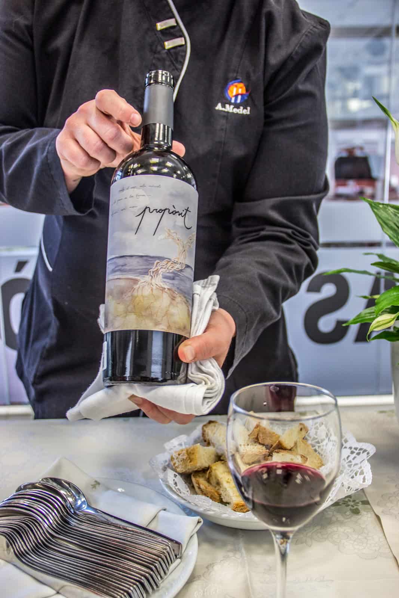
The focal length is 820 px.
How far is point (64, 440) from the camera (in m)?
1.007
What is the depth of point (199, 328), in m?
0.828
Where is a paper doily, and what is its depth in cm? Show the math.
Position in the image: (340, 489)
Endpoints: (158, 476), (370, 469)
Apparent size = √((370 - 158)² + (476 - 469)²) = 212 px
Physical size ≈ 21.7 cm
Depth = focal length · physical size / apparent size = 820 · 21.7 / 212 = 83.9 cm
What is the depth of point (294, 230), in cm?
115.8
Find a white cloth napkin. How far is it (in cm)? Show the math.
Position in the image: (167, 393)
Endpoints: (70, 420), (218, 305)
Apparent size = √((218 - 70)² + (420 - 305)²) = 187 px
Physical size ≈ 18.4 cm
Depth = focal length · physical size / apparent size = 820 · 18.4 / 187 = 80.7 cm
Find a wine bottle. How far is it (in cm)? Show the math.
Position in the image: (150, 252)
Endpoints: (143, 381), (159, 70)
Apparent size = √((159 - 143)² + (381 - 70)²) = 311 px
Physical size ≈ 28.8 cm
Depth = focal length · physical size / apparent size = 820 · 28.8 / 311 = 75.9 cm
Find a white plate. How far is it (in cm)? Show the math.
Position in the image: (214, 517)
Endpoints: (161, 486), (268, 529)
Apparent size = √((268 - 161)² + (529 - 486)²) = 115 px
Physical size ≈ 10.8 cm
Depth = focal length · physical size / apparent size = 820 · 10.8 / 115 = 77.0 cm
